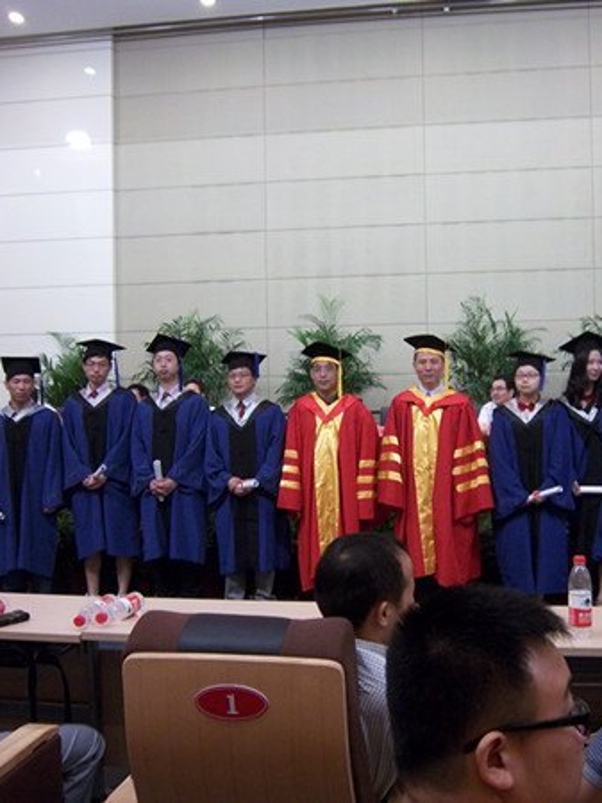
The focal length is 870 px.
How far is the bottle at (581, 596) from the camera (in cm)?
248.0
